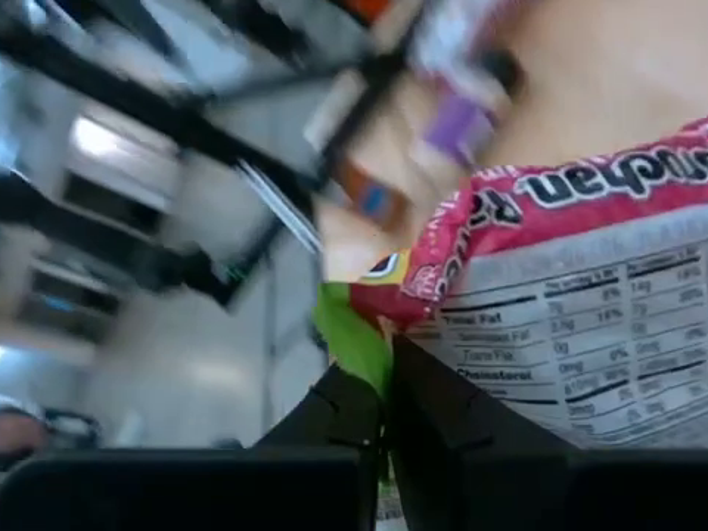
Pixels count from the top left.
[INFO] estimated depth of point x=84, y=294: 163.8 inches
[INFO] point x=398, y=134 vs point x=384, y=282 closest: point x=384, y=282
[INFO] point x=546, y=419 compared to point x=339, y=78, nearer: point x=546, y=419
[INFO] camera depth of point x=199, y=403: 137.9 inches
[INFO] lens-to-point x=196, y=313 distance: 171.5 inches
